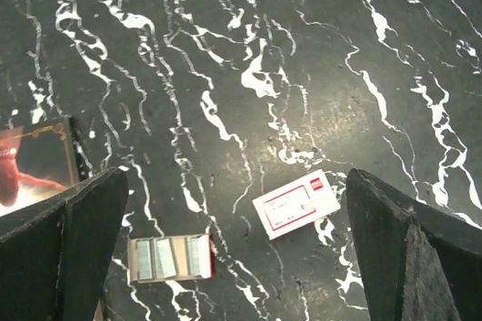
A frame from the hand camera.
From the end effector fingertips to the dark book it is 340 mm.
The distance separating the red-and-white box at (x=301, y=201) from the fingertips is 214 mm.
